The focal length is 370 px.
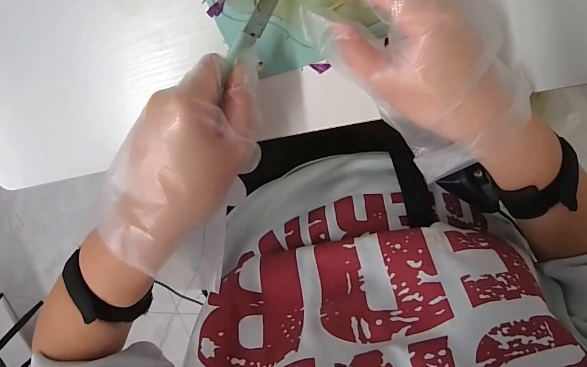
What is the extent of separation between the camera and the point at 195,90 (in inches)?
8.04

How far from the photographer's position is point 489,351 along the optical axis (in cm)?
15.5

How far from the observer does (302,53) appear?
9.93 inches

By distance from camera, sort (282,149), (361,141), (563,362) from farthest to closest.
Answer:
1. (282,149)
2. (361,141)
3. (563,362)

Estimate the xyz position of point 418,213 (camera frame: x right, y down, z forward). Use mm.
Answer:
(102, 26, 295)

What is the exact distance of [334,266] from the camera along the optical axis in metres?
0.26

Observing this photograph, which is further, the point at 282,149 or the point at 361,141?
the point at 282,149

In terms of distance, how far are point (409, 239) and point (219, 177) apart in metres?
0.13

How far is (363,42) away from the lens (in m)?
0.21

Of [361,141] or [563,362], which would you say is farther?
[361,141]

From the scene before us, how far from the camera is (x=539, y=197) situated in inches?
8.22

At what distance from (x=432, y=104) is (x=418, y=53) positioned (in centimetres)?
2.9

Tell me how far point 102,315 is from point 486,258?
264 millimetres

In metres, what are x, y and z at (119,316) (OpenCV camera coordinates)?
(-0.133, 0.102, 0.247)

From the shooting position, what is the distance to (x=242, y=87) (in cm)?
22.2

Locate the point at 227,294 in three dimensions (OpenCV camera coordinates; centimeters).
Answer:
(-5.1, 8.4, 27.0)

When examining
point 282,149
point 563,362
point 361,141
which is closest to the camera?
point 563,362

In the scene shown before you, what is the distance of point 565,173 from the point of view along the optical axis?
19.7cm

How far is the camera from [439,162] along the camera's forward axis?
8.13 inches

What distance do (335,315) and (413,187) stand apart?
0.463ft

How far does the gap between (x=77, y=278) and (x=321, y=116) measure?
220mm

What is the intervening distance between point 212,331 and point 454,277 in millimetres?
162
